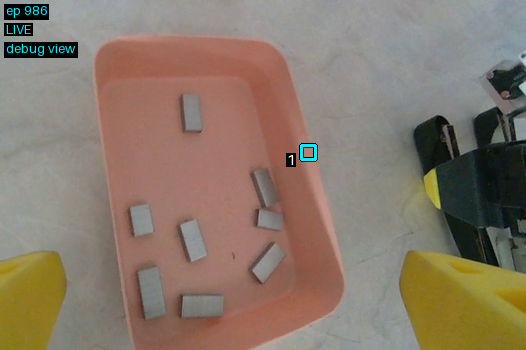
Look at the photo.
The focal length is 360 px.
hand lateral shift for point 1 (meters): right: 0.053
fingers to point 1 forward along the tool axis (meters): 0.145
